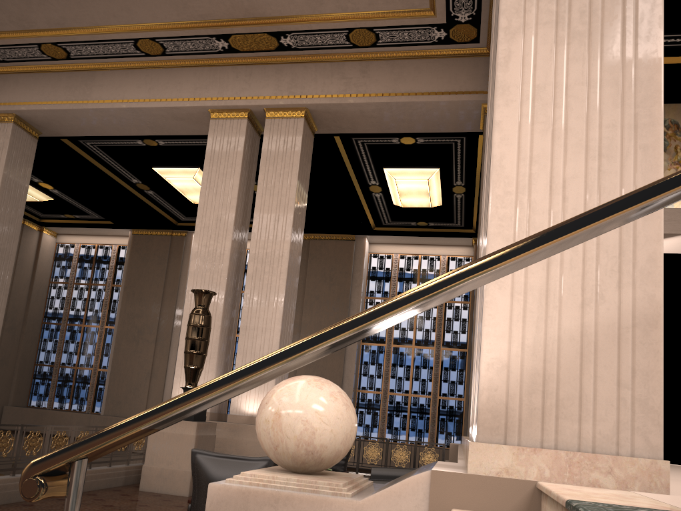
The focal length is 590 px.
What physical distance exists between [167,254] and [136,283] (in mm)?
1295

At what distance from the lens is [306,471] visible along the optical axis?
2.71m

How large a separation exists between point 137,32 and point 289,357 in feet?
32.6

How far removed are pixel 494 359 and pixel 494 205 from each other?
67 cm

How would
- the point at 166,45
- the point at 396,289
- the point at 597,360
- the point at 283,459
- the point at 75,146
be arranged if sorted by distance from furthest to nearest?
the point at 396,289 > the point at 75,146 > the point at 166,45 > the point at 283,459 > the point at 597,360

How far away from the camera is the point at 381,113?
33.9 feet

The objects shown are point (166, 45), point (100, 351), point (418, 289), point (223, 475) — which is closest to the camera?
point (418, 289)

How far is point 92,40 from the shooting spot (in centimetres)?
1068

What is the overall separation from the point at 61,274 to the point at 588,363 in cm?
1952

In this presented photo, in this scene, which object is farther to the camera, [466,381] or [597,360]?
[466,381]

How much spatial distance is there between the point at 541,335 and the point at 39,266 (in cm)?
1928

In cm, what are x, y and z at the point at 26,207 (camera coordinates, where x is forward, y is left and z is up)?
(1761, 927, 140)

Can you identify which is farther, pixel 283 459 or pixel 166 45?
pixel 166 45

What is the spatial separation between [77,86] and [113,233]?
27.2 feet

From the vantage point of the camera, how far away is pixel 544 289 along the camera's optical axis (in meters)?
2.44

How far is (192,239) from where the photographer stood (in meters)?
17.9

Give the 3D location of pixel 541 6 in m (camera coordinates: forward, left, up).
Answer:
(2.82, -0.91, 1.12)

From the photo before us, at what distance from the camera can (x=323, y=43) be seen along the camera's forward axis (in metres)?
10.2

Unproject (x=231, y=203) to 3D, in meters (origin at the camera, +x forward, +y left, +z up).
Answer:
(10.21, 1.87, 0.88)

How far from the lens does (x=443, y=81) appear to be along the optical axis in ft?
32.4

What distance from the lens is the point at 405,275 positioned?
16.8m

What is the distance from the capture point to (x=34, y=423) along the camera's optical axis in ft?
55.0
